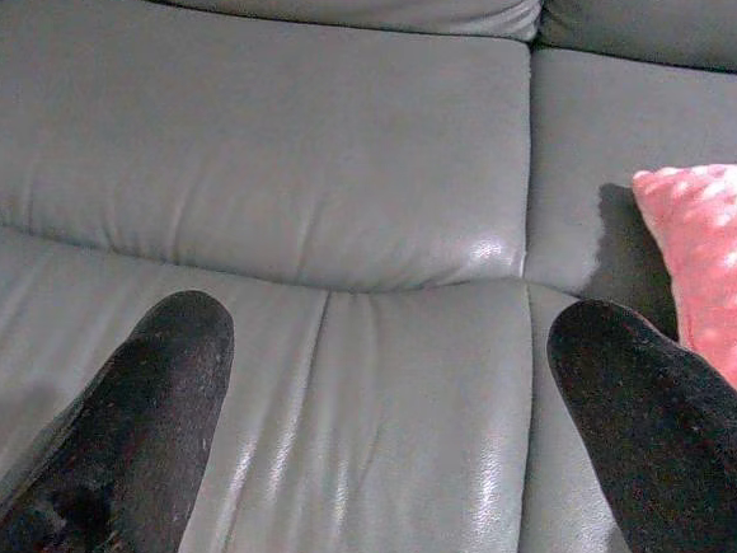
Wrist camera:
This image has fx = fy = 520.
Input: For this image, determine the depth of the surface at (531, 385). Measure in millimeters.
Output: 313 mm.
Input: How far apart are the surface at (717, 427) and the surface at (440, 417) in real space, point to point (millimeters)?
Output: 244 mm.
Input: Range to the surface at (440, 417) (millimeters)?
Output: 299 mm.
Input: In the actual world, the surface at (142, 80) is how far from the surface at (458, 20) (millimeters)?
Output: 302 mm.
Input: does the surface at (458, 20) sit further than 200 mm away from the lens
Output: Yes.
Input: What's the distance from my viewpoint to the surface at (561, 346) (millimeters)?
Output: 101 mm.
Input: Calculate the distance from the surface at (561, 346) to the surface at (531, 385). Measure in millimeters.
Output: 227 mm.
